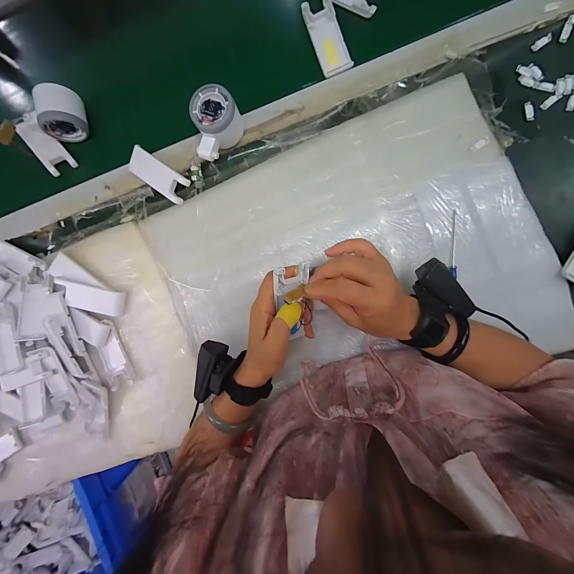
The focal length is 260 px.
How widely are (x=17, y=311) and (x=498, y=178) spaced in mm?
700

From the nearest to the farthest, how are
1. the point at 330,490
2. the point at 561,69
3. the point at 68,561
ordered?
the point at 330,490
the point at 561,69
the point at 68,561

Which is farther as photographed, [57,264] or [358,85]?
[57,264]

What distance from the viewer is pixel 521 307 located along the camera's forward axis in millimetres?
340

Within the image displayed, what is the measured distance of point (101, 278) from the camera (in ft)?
1.309

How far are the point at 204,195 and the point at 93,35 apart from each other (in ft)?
2.087

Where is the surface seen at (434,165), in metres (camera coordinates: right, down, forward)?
(0.192, -0.157, 0.338)

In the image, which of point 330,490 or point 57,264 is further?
point 57,264

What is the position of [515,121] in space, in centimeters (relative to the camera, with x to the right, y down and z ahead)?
(29.7, -21.5, 33.9)

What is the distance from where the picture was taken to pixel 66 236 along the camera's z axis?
16.45 inches

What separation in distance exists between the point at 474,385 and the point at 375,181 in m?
0.263

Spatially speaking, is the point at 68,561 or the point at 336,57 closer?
the point at 336,57

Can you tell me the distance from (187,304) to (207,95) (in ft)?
0.931

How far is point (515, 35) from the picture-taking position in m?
0.331

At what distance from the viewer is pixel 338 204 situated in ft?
1.202

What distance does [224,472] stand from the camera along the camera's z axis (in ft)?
0.929

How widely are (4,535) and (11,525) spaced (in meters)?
0.022

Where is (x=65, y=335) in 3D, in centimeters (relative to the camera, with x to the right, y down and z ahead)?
(-32.4, 7.1, 38.2)

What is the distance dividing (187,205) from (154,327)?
193mm

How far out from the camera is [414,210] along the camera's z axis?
13.83 inches

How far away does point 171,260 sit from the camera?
1.303ft

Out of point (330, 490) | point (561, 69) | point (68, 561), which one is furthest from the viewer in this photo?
point (68, 561)

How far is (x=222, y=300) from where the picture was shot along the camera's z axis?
1.302 feet
